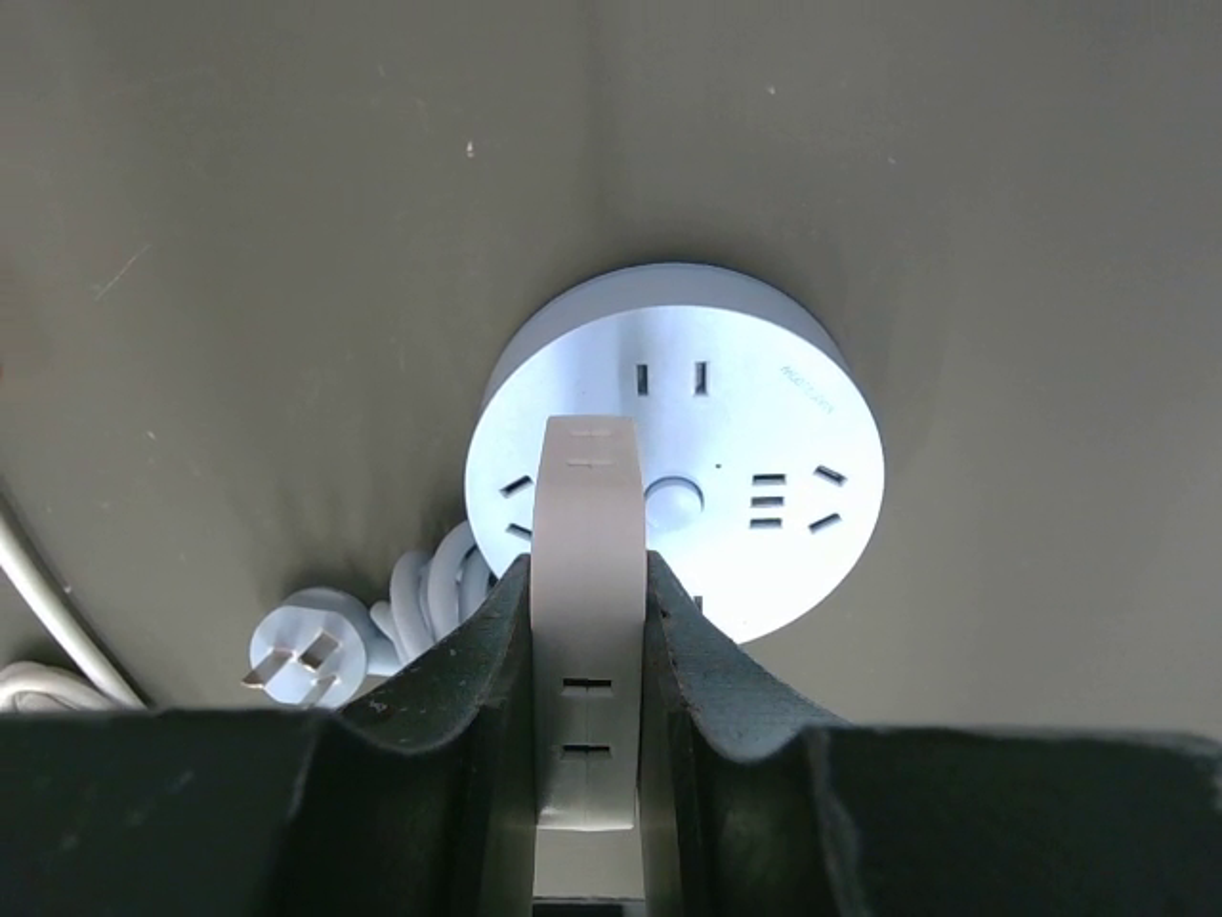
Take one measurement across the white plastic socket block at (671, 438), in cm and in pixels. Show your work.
Actual size ≈ 9.6 cm
Endpoints: (488, 388), (880, 496)
Size in the image = sqrt((880 - 488)^2 + (496 - 388)^2) = 407 px
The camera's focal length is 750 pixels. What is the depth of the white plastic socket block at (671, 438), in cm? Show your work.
Distance = focal length * actual size / size in the image = 750 * 9.6 / 407 = 17.7 cm
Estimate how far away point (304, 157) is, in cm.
16.9
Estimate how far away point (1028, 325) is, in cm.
18.4
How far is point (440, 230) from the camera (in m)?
0.18
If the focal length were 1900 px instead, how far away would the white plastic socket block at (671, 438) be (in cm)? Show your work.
Distance = focal length * actual size / size in the image = 1900 * 9.6 / 407 = 44.8 cm
